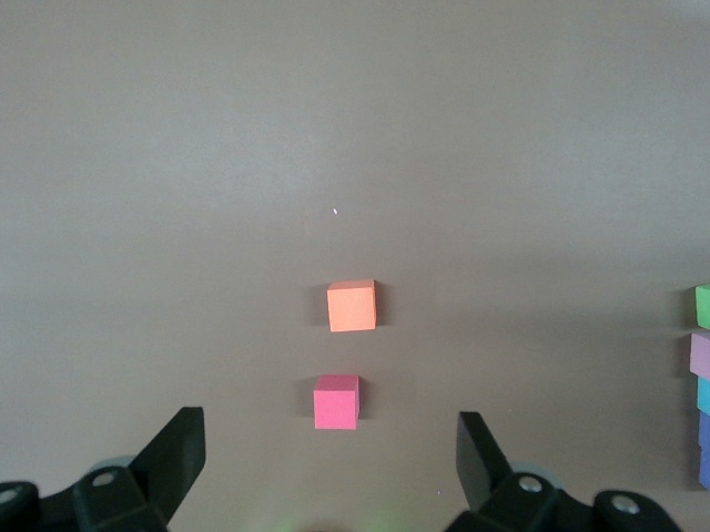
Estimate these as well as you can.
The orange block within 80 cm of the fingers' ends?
yes
